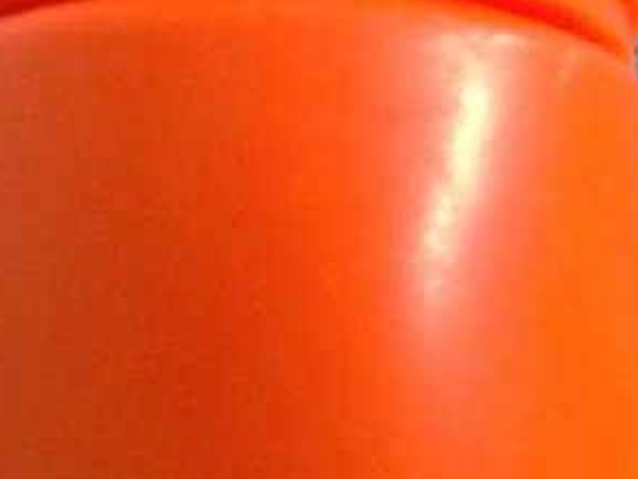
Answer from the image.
Guess how far the spot at pixel (169, 466) is from the lens.
[A] 4.5 cm
[B] 2.2 cm

[A]

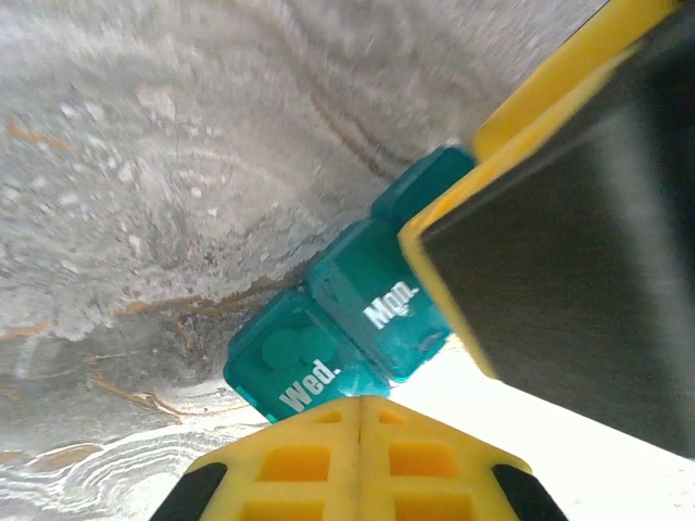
Guess how far the spot at pixel (0, 350) is from the lens.
[A] 4.8 cm
[B] 7.2 cm
[C] 10.8 cm

[C]

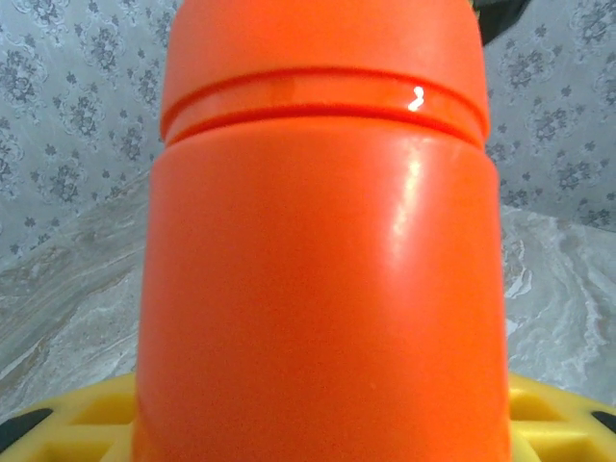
Guess how far the spot at pixel (104, 334) is from the lens.
[A] 23.7 cm
[B] 50.3 cm
[C] 34.5 cm

[C]

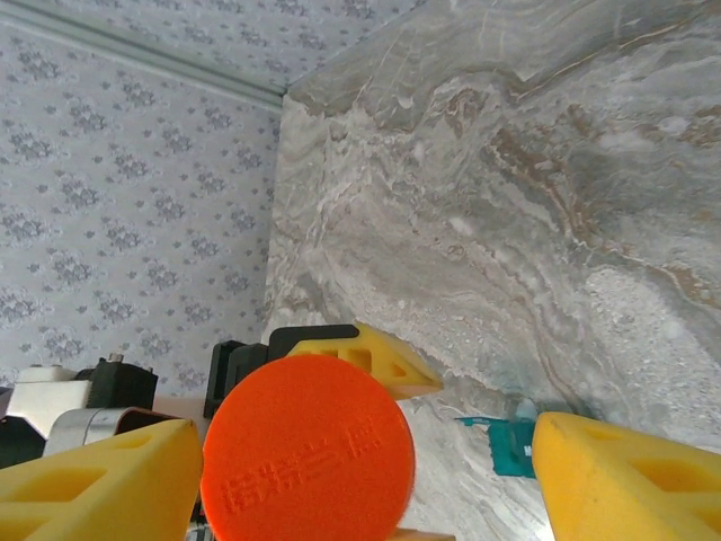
Guess how far the spot at pixel (490, 220) is from the lens.
[A] 124.3 cm
[B] 40.7 cm
[C] 71.1 cm
[D] 23.3 cm

[B]

